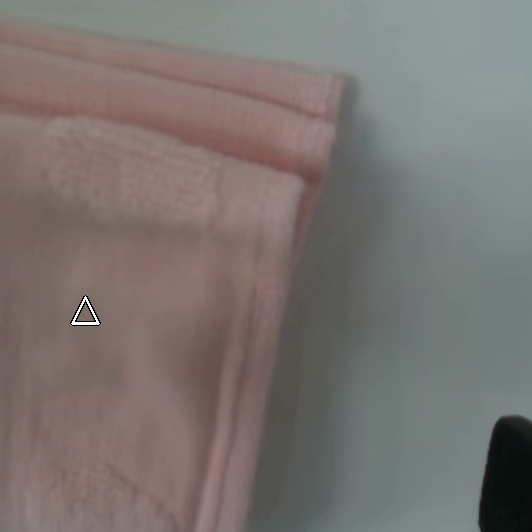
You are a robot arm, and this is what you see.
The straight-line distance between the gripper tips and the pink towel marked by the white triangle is 50 mm.
